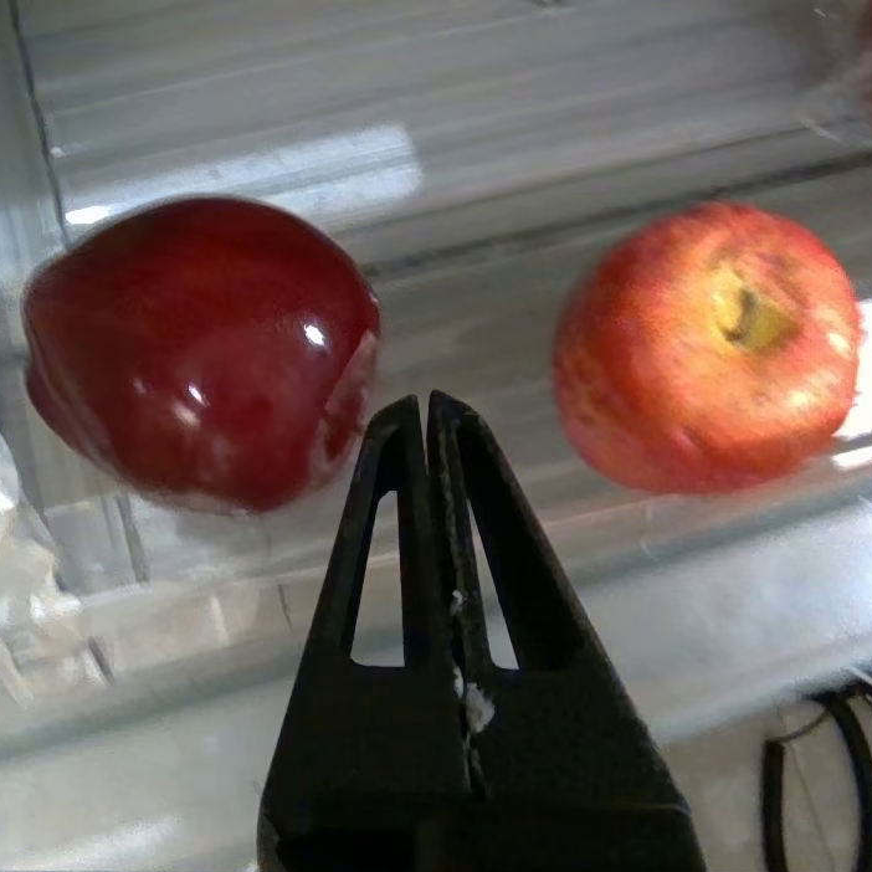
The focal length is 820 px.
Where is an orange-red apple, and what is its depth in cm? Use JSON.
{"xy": [707, 344], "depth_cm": 18.6}
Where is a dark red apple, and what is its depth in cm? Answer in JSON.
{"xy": [203, 350], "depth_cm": 17.7}
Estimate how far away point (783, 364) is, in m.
0.185
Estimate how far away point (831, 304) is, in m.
0.189
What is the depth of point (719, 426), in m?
0.184
